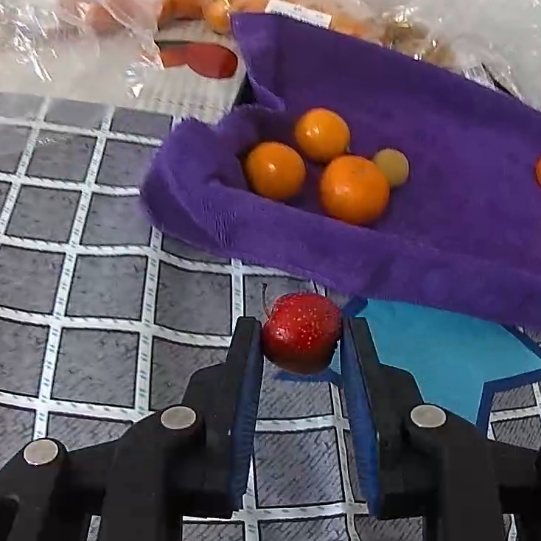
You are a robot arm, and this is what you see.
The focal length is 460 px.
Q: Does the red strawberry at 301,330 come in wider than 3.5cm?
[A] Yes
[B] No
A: B
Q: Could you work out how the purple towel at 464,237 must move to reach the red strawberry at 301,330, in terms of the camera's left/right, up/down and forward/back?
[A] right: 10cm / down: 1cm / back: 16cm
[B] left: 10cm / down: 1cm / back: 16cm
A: B
